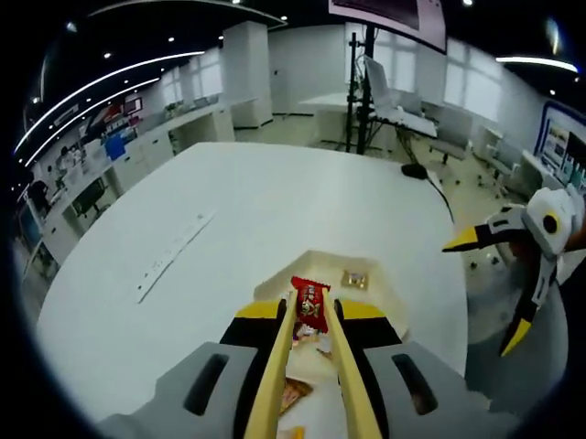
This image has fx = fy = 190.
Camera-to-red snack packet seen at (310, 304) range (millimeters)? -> 115
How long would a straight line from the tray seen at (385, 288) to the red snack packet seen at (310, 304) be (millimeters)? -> 194
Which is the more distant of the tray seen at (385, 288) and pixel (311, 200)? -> pixel (311, 200)
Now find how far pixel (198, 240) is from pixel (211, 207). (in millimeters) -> 118
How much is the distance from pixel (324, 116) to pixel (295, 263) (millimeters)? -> 2111
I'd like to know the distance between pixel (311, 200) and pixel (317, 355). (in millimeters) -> 346
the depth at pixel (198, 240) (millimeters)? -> 379
